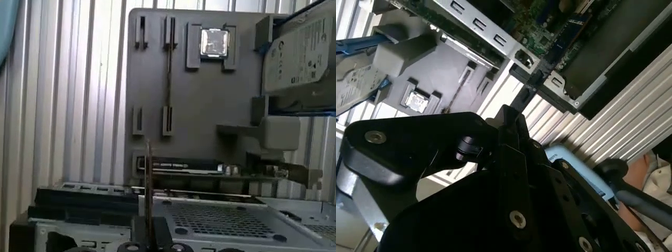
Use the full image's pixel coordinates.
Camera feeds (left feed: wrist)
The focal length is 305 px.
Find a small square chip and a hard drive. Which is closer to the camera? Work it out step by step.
Small square chip: at (214, 42), depth ~ 36.7 cm
Hard drive: at (307, 52), depth ~ 29.1 cm
Compare the depths: 29.1 < 36.7
Answer: hard drive
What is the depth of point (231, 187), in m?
0.399
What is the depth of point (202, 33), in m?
0.365
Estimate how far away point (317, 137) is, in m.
0.397
